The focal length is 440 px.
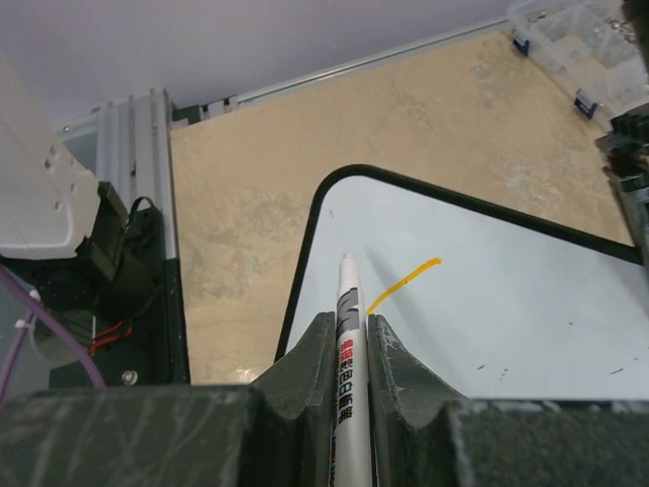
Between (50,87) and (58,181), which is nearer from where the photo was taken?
(58,181)

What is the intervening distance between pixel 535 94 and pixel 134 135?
48.8 centimetres

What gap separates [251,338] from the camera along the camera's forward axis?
0.411m

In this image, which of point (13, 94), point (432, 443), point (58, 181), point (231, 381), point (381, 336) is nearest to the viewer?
point (432, 443)

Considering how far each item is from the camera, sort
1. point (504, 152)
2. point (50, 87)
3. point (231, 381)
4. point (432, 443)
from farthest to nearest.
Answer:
point (50, 87)
point (504, 152)
point (231, 381)
point (432, 443)

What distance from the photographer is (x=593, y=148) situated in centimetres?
43.1

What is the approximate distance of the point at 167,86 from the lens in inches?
23.58

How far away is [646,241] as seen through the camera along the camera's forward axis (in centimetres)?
14.5

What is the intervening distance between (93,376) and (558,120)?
0.500m

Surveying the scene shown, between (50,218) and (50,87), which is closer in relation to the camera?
(50,218)

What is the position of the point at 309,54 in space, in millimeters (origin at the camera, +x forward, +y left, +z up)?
(593, 19, 252)

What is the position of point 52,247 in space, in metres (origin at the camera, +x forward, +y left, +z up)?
(0.302, 0.178, -0.003)

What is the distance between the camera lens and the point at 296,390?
0.079m

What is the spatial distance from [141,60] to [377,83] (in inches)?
11.51

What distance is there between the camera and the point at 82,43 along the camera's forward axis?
0.528m

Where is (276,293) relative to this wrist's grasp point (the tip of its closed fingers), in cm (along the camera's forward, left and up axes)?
(27.9, 5.6, -2.0)

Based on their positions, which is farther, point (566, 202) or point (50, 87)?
point (50, 87)

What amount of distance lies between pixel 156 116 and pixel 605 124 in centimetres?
52.9

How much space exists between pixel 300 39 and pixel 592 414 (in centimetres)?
61.2

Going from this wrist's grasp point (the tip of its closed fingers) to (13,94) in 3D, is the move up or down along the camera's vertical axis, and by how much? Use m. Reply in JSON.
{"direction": "up", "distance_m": 0.107}

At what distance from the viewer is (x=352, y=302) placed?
0.143 metres

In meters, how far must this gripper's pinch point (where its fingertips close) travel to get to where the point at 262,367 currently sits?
0.269

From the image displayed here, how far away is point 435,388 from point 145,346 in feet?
1.268

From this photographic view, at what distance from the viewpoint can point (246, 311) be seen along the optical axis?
0.424 meters

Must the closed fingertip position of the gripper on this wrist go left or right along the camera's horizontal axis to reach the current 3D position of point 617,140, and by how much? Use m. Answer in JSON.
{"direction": "right", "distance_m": 0.099}

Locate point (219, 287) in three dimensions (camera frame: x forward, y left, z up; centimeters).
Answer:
(44.4, 10.3, -4.4)

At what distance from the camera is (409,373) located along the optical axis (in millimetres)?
88
